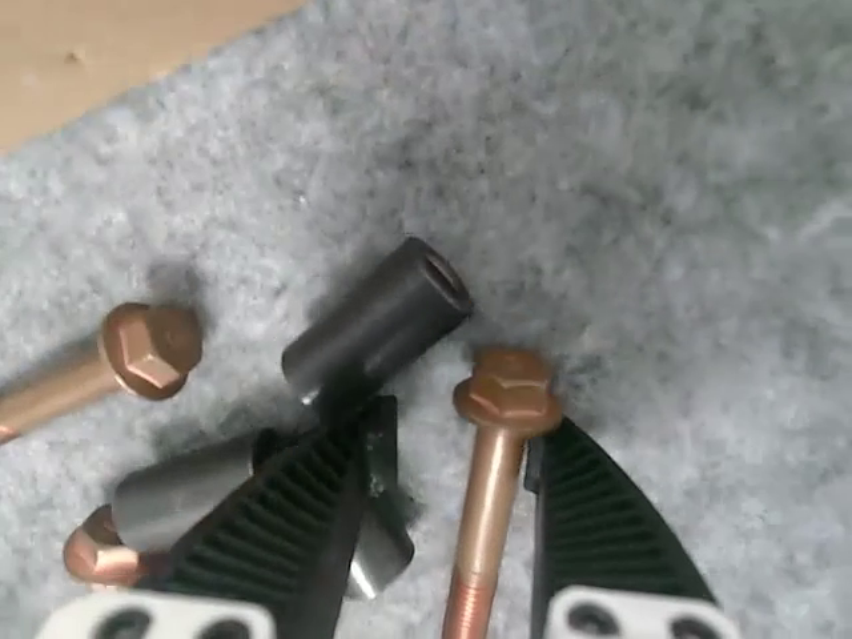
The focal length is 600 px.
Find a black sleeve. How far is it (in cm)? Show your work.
Position in the image: (380, 321)
Opposite edges: (299, 399), (450, 266)
Size in the image = sqrt((450 - 299)^2 + (399 - 266)^2) = 201 px
Actual size ≈ 3.7 cm
Distance from the camera = focal length * actual size / size in the image = 600 * 3.7 / 201 = 11.0 cm
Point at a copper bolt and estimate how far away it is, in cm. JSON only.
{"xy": [491, 481], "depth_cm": 11.6}
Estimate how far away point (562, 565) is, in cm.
8.5
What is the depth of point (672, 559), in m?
0.084
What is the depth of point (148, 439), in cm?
13.8
